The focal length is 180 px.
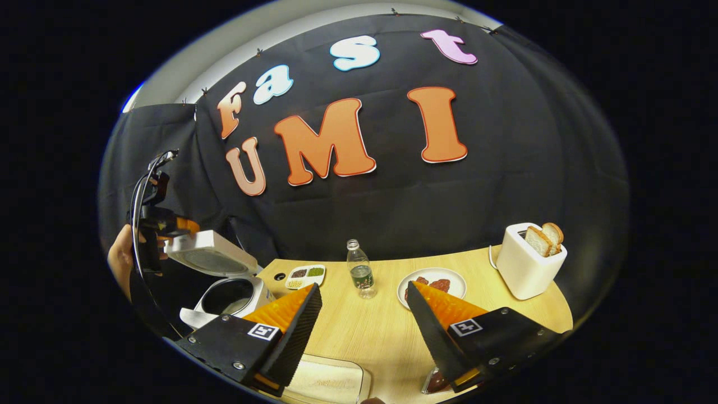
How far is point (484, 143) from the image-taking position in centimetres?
47.4

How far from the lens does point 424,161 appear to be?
21.93 inches

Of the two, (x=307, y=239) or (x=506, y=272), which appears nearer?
(x=506, y=272)

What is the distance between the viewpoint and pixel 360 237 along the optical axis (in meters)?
0.717

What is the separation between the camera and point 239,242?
0.819 meters

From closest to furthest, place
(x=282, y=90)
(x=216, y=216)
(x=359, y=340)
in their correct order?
(x=359, y=340), (x=282, y=90), (x=216, y=216)

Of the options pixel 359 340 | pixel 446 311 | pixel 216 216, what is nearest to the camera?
pixel 446 311

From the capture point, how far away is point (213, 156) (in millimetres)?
675

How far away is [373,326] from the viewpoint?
36.8cm

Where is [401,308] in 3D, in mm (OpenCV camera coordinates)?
(113, 326, 415)

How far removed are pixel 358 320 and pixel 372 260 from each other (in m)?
0.362

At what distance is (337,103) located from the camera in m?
0.539

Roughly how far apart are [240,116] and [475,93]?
1012 millimetres

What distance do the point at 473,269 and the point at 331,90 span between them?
34.18 inches

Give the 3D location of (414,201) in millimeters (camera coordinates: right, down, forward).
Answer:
(191, -16, 613)

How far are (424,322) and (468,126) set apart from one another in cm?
63.0

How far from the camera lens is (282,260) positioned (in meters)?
0.858

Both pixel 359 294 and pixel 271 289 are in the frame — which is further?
pixel 271 289

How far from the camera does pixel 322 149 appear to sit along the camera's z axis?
0.617 m

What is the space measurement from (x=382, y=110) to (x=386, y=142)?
0.130 m

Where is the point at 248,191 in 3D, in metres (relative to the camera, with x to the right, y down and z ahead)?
(-0.559, -0.079, 0.766)

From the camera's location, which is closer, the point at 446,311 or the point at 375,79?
the point at 446,311

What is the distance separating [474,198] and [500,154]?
214mm
